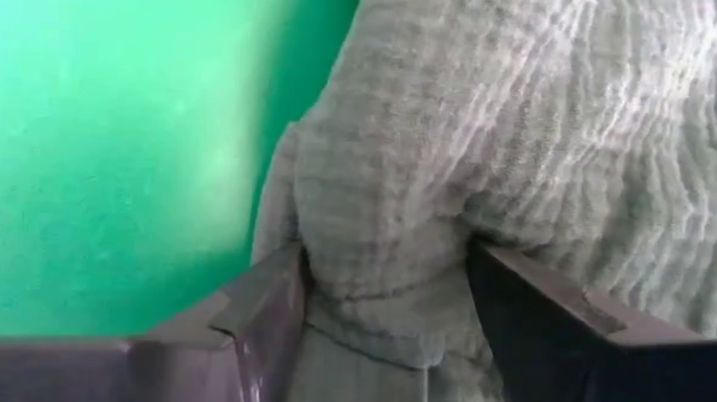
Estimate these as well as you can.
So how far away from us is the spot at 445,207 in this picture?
About 9.9 cm.
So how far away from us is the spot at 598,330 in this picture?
About 6.1 cm.
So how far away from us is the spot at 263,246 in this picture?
About 9.8 cm.
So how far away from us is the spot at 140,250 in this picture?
About 8.7 cm.
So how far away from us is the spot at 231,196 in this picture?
About 9.6 cm.
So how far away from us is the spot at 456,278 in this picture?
About 10.6 cm.
